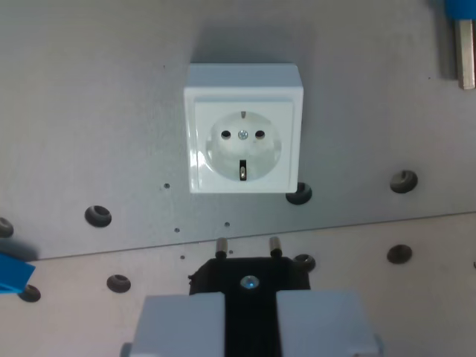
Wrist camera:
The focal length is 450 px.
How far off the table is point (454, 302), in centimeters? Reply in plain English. Its height is 0.0cm.
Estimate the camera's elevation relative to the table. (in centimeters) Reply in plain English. The camera is at 26.4cm.
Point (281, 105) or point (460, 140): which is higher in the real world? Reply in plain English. Point (281, 105) is higher.
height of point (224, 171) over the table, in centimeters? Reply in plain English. It's 4.9cm up.
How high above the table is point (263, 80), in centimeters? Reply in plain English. It's 3.7cm up.
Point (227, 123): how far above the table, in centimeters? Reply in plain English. Its height is 4.3cm.
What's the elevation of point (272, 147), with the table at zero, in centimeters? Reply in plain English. Its height is 4.2cm.
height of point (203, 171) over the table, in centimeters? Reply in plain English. Its height is 5.1cm.
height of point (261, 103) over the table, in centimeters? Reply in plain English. Its height is 5.2cm.
